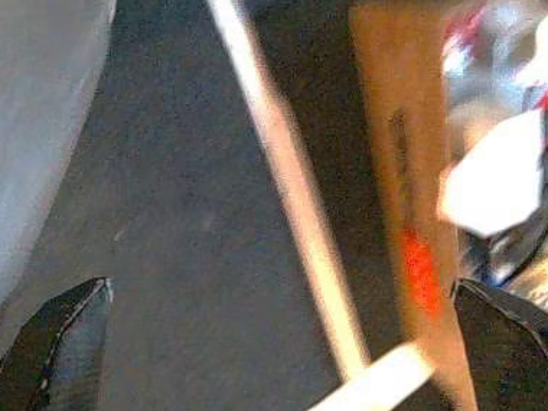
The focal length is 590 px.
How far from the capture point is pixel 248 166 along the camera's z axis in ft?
1.915

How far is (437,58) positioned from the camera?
433 millimetres

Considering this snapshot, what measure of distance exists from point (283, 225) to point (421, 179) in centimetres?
16.2

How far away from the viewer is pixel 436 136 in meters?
0.462

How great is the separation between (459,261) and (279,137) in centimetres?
21.1

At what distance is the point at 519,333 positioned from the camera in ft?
0.295

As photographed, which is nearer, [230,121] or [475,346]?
[475,346]

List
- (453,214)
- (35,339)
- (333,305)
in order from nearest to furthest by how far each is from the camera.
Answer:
(35,339), (453,214), (333,305)

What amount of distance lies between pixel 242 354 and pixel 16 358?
58.9 centimetres

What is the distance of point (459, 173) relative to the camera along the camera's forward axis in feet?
1.504

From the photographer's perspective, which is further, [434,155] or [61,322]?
[434,155]

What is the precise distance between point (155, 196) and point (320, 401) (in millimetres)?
326

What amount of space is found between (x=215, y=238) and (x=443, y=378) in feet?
0.899

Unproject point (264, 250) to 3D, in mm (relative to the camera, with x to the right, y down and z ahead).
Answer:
(-11, 47, 615)

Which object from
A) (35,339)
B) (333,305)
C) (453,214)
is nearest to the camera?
(35,339)

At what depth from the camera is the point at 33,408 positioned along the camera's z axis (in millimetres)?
69

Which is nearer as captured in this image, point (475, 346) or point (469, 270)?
point (475, 346)

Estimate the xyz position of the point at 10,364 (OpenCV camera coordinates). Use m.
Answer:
(-0.035, 0.021, 0.074)

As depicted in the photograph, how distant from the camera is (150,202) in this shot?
0.564m

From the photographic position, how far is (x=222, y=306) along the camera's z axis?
621 mm

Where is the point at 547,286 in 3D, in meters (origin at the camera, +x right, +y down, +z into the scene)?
(0.282, 0.084, 0.622)

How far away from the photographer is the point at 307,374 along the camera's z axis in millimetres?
680

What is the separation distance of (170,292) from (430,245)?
0.261 meters
